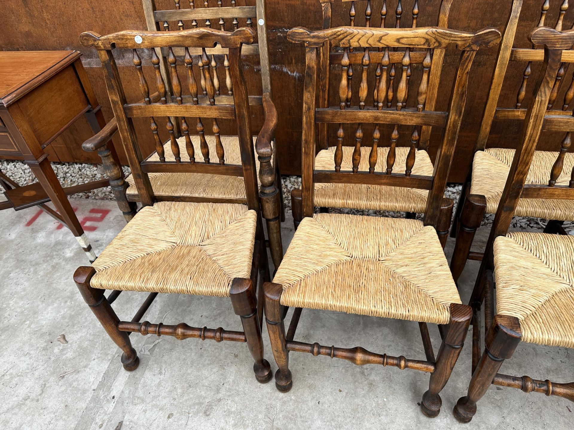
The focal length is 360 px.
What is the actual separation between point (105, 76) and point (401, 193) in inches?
47.7

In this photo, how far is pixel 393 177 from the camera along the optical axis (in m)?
1.30

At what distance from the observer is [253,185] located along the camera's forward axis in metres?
1.41

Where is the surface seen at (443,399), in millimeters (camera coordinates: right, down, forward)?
(611, 718, 1389)

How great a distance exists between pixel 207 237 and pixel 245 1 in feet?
4.41

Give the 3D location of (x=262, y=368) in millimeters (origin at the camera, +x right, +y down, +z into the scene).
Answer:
(-100, 620, 1435)

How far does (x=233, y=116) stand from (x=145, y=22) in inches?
52.1

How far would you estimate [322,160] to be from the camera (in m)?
1.64

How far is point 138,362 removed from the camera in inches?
61.2

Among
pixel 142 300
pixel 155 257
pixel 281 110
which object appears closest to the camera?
pixel 155 257

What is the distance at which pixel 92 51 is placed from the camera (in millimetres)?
2209

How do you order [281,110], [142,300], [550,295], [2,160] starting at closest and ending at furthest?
[550,295]
[142,300]
[281,110]
[2,160]

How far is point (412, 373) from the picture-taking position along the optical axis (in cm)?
147

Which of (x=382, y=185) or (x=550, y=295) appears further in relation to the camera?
(x=382, y=185)

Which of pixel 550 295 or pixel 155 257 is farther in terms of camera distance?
pixel 155 257

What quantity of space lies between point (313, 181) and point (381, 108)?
0.35 meters

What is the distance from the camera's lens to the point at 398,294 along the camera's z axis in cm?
110

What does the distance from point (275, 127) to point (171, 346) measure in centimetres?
108

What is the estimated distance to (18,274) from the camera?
2025 millimetres

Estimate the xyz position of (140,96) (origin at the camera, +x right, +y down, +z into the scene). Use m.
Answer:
(-0.97, -0.78, 2.36)

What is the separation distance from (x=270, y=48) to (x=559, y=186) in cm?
156

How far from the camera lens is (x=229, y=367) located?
1.53 m

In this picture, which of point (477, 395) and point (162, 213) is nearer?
point (477, 395)
